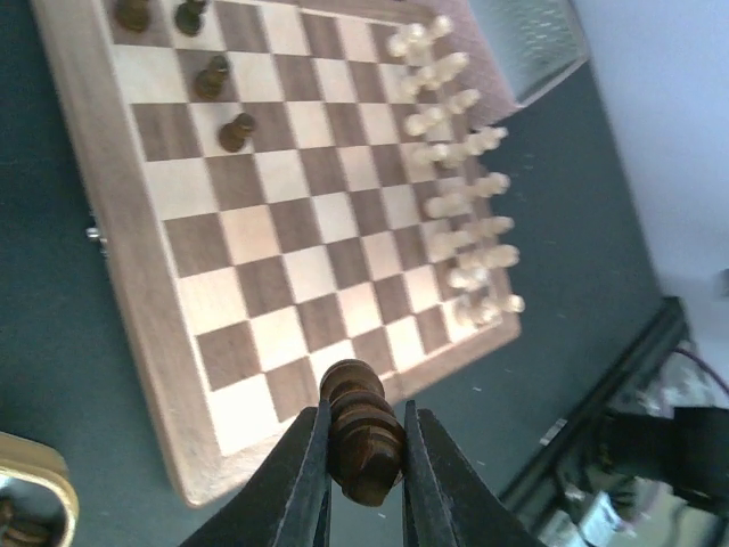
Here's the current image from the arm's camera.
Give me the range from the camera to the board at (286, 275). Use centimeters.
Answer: Somewhere near 26.3 centimeters.
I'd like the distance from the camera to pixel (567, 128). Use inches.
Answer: I'd say 20.9 inches.
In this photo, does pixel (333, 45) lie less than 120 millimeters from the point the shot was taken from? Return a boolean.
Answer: false
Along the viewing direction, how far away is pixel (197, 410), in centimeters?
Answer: Pixel (197, 410) sits about 22.5 centimeters away.
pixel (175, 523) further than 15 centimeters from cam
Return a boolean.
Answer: true
